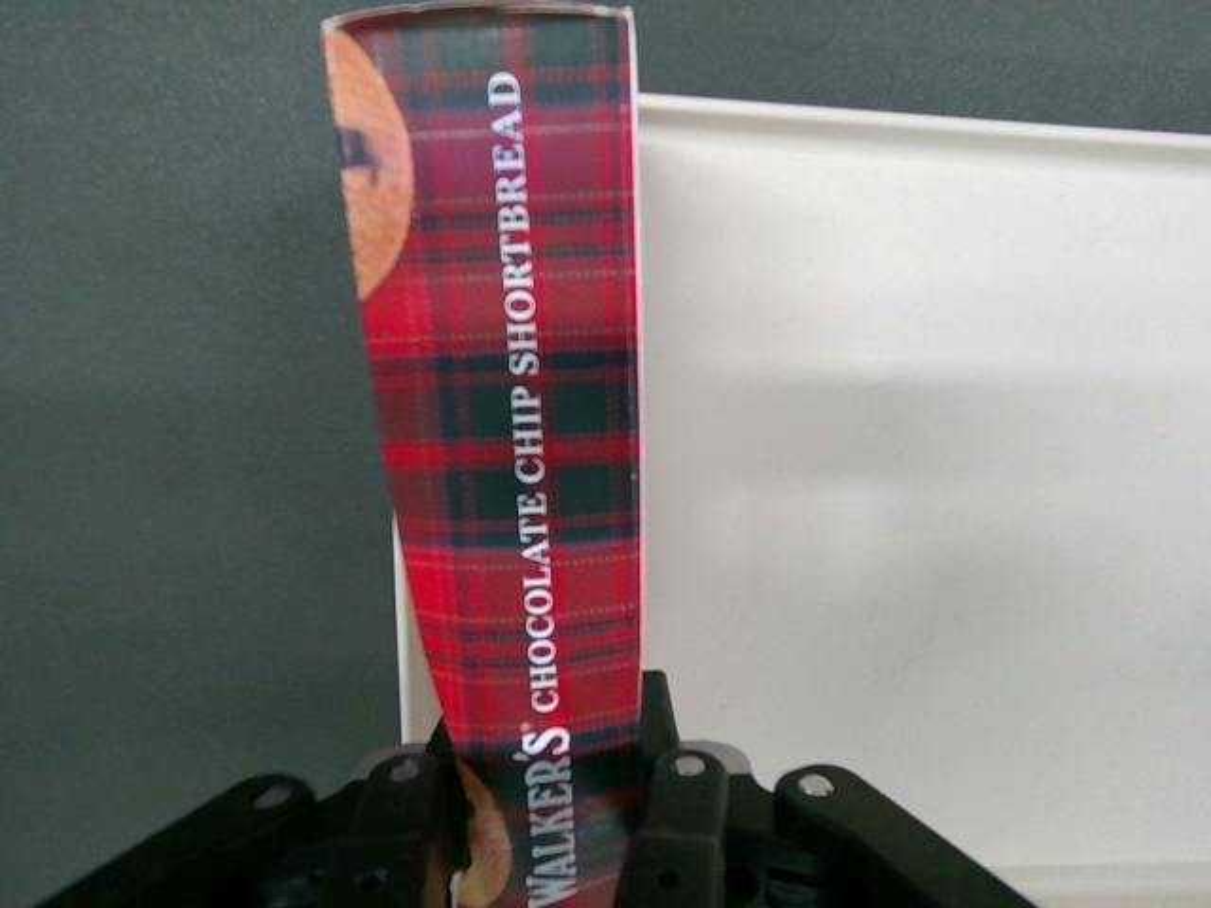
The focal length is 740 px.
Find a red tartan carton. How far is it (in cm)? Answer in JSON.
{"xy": [485, 118], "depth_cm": 9.7}
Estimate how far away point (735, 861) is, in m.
0.104
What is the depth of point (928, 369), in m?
0.213
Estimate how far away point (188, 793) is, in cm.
23.1
